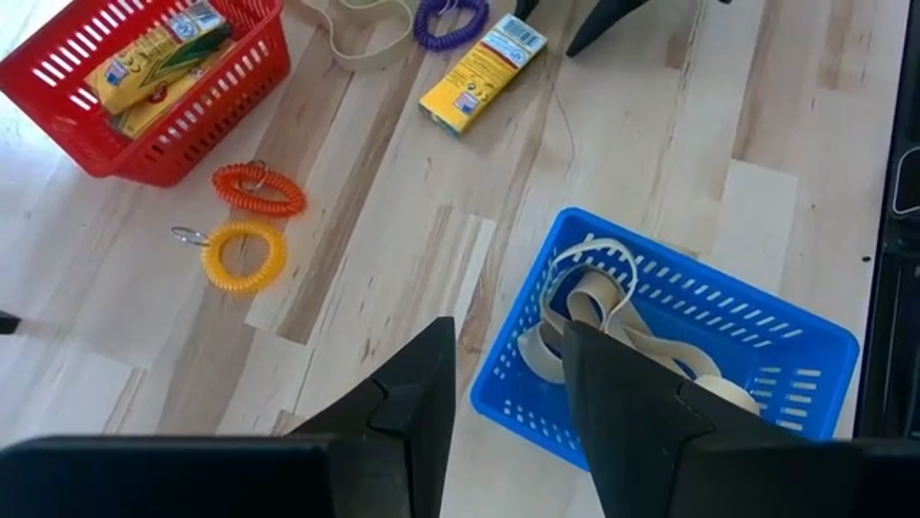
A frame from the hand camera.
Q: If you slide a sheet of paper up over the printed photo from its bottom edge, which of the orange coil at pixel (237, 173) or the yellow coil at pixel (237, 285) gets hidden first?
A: the yellow coil
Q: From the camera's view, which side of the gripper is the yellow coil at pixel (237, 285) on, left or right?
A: left
